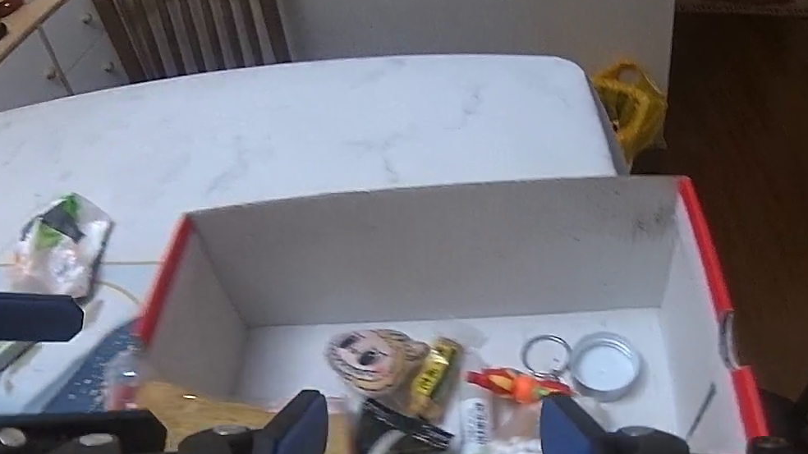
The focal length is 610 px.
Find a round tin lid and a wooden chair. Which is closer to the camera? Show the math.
Round tin lid: pixel (603, 362), depth ≈ 34.5 cm
Wooden chair: pixel (195, 9), depth ≈ 121.2 cm
Depths: 34.5 < 121.2
Answer: round tin lid
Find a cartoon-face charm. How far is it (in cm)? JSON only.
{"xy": [372, 354], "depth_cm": 33.4}
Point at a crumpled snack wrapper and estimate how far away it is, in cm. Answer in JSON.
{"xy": [60, 247], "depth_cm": 43.0}
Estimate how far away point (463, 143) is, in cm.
50.6
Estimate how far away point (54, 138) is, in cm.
64.1
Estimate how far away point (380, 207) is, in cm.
32.6
